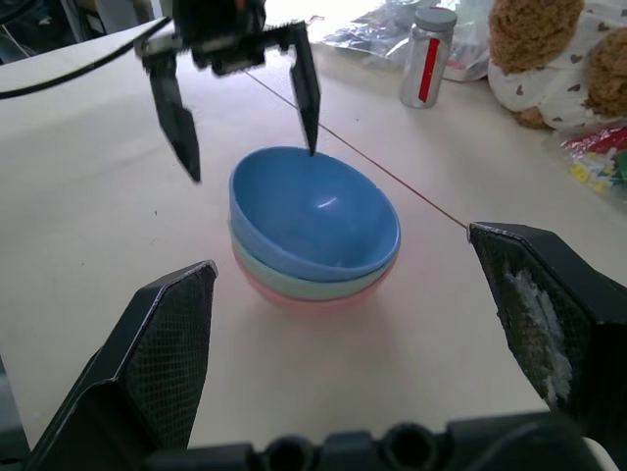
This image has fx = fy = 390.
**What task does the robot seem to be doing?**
Stacking or unstacking bowls.

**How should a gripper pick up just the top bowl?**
Pinch its rim gently and lift straight up.

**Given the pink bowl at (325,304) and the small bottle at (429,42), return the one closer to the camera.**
Going with the pink bowl.

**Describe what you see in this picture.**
A stack of blue, pale green and pink bowls sits on a white table between black gripper jaws, with another robot gripper above it and a silver container, a plush toy and plastic bags behind.

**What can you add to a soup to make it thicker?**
A cornstarch and water mixture.

